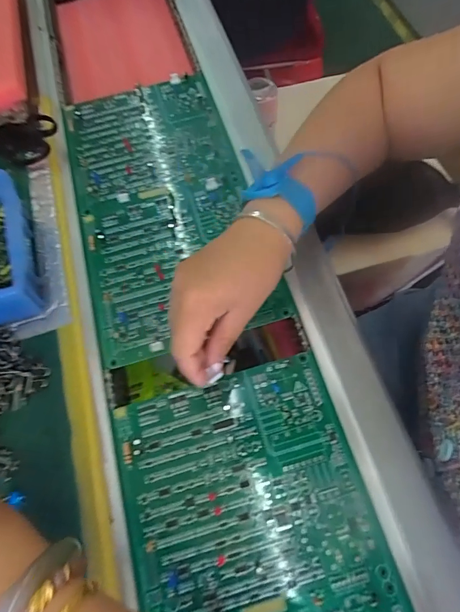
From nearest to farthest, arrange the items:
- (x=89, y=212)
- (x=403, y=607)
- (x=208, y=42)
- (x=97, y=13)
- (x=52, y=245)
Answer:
(x=403, y=607) < (x=52, y=245) < (x=89, y=212) < (x=208, y=42) < (x=97, y=13)

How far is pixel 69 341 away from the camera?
341mm

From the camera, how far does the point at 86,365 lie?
33.7 centimetres

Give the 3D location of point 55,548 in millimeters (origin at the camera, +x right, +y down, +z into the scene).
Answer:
(-101, 140, 213)

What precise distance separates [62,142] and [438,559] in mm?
551

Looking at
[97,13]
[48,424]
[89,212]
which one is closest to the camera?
[48,424]

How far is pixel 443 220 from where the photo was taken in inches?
23.35

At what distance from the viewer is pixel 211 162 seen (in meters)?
0.433

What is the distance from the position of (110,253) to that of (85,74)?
0.450m

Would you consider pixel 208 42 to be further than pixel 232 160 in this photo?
Yes

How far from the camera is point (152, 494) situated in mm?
301

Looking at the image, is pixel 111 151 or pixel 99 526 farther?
pixel 111 151

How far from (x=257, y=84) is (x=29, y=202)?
14.82 inches

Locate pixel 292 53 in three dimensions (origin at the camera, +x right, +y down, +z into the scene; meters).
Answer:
(0.153, -0.622, 0.905)

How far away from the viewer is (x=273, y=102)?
572 mm

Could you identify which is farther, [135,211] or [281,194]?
[135,211]

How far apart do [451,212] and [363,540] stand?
51.9 centimetres

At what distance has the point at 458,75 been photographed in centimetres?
29.8

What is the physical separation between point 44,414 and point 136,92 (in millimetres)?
410

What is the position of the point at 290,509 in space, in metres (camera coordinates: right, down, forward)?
(0.048, 0.162, 0.292)

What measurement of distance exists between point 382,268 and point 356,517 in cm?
44.4

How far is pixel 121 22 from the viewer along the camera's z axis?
653 mm

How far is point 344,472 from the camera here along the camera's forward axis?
300 mm
